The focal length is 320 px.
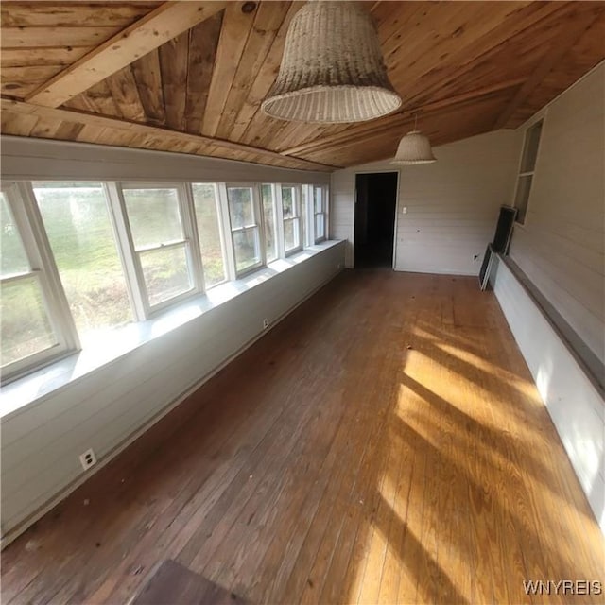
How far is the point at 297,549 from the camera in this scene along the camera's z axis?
5.49ft

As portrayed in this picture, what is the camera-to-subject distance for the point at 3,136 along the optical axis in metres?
1.66

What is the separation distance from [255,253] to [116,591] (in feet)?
11.4

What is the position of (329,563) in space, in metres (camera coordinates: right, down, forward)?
(0.14, 1.32, 1.61)

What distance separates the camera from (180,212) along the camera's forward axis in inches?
115

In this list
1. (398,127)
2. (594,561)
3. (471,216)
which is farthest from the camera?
(471,216)

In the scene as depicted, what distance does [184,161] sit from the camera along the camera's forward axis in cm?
282

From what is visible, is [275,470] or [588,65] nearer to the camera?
[275,470]

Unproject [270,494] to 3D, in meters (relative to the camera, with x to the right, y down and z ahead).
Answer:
(-0.20, 1.19, 1.98)

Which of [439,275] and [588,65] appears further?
[439,275]

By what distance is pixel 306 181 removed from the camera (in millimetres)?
5559

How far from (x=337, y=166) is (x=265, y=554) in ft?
19.8

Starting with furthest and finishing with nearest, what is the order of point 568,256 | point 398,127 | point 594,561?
point 398,127 > point 568,256 > point 594,561

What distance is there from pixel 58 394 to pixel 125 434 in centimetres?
67

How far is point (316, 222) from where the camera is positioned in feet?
21.2

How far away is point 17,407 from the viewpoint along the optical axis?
5.52ft

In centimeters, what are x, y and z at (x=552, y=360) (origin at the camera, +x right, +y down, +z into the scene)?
(206, 48, 263)

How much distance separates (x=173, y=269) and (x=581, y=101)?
3990mm

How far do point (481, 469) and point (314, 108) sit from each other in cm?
235

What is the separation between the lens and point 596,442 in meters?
1.85

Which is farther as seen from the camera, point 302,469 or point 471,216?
point 471,216

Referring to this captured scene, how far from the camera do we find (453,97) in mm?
3248

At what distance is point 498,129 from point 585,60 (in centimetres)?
337
